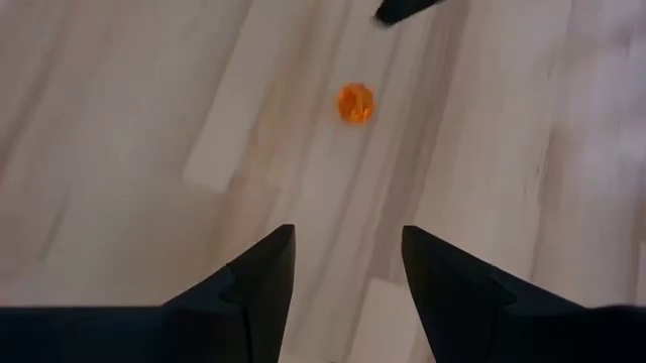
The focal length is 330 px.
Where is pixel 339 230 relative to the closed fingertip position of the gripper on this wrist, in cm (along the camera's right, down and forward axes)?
(-0.2, 0.8, 8.2)

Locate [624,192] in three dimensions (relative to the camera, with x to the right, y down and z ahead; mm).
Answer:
(283, 7, 306)

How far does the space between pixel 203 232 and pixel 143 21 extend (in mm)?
110

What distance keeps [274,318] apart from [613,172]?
0.363 metres

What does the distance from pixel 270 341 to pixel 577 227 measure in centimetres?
30.3

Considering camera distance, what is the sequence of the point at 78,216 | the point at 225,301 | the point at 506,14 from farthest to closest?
the point at 506,14 → the point at 78,216 → the point at 225,301

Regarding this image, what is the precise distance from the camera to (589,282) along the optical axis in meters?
0.274

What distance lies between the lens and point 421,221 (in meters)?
0.214

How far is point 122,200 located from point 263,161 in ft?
0.229

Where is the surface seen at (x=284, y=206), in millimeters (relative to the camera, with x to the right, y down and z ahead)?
(-23, 12, 180)

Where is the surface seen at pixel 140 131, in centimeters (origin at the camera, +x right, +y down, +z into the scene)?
(-8.9, -2.6, 15.7)

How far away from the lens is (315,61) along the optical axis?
0.197 meters

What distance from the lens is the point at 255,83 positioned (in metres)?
0.182

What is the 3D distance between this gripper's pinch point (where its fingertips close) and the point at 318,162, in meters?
0.089

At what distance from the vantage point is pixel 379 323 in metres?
0.195

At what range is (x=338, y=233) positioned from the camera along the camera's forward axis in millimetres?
191

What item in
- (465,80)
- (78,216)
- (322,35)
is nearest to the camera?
(78,216)

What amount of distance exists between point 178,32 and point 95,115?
59mm

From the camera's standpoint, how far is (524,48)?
0.894 ft

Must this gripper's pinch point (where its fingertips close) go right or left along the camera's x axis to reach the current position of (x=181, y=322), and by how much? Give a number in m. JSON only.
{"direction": "left", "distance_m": 0.026}

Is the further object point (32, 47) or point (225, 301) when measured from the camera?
point (32, 47)

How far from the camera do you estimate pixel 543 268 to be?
0.254 metres

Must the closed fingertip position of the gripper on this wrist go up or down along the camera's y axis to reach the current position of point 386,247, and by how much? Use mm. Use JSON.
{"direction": "down", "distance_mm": 20}

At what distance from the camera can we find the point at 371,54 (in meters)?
0.213

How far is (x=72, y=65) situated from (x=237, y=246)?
0.115 m

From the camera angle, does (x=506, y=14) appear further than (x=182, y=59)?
Yes

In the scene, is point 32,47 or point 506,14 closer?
point 32,47
